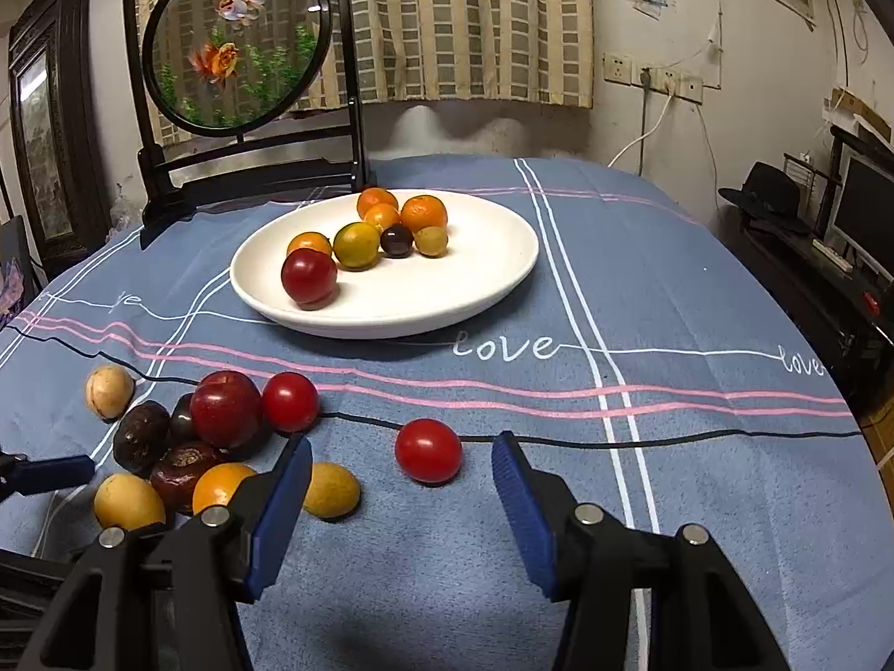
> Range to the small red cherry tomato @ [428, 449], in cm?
16
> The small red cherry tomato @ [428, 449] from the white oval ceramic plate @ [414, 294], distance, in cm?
15
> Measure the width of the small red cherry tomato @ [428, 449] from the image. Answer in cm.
3
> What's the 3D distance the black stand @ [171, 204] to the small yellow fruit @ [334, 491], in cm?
58
